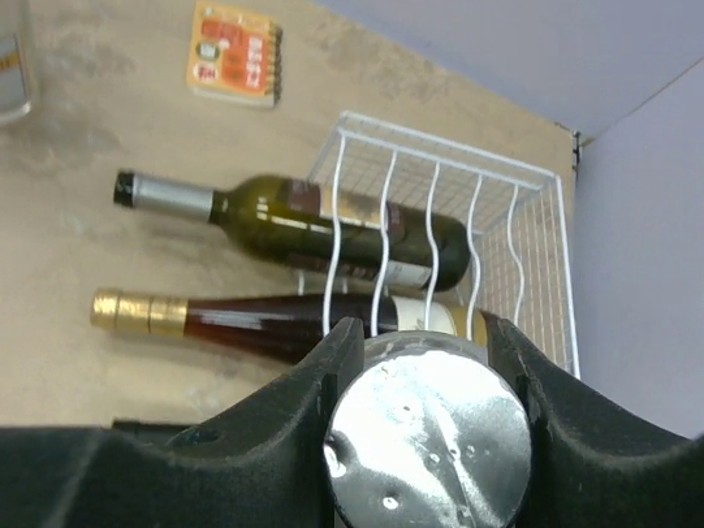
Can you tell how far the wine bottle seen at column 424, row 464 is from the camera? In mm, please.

86 millimeters

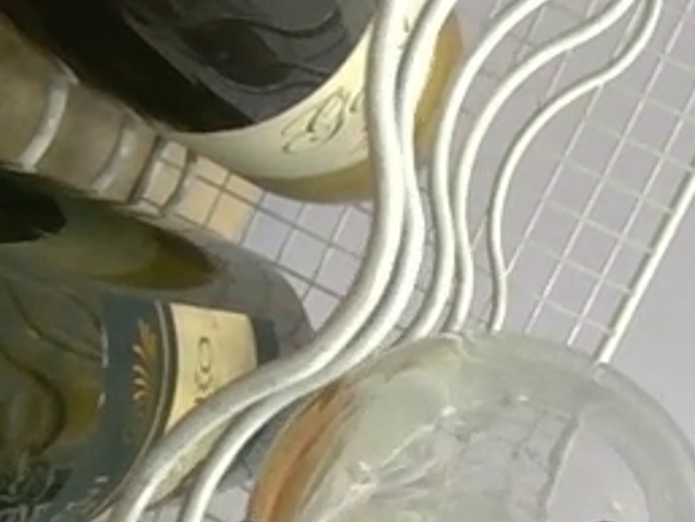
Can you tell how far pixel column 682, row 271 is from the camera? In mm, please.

491 millimeters

